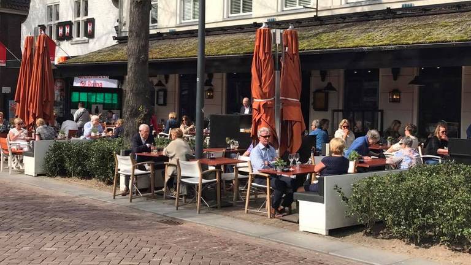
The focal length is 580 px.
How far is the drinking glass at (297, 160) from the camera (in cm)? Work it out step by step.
Edges: (296, 153), (297, 167)
Actual size: about 23.9 cm
Size in pixels = sqrt((297 - 296)^2 + (167 - 153)^2) = 14 px
Distance = focal length * actual size / size in pixels = 580 * 23.9 / 14 = 990.1 cm
